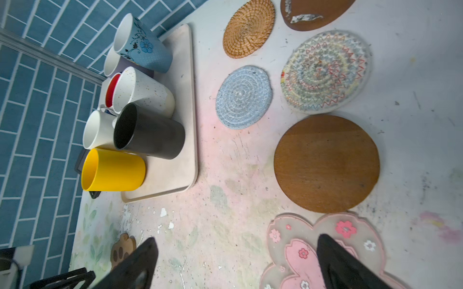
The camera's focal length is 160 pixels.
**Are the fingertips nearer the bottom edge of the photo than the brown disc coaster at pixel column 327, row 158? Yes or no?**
yes

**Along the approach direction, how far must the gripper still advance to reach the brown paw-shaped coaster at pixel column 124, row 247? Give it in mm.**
187 millimetres

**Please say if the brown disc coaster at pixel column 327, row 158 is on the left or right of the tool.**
right

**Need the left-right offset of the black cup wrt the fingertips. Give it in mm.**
left by 143 millimetres

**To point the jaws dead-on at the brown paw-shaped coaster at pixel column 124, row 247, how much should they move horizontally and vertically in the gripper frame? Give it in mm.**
left by 258 millimetres; down by 273 millimetres

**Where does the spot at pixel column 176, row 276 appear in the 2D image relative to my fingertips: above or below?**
below

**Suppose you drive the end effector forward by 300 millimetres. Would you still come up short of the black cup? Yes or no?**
no

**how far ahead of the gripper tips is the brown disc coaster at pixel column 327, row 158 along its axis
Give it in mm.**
107 millimetres

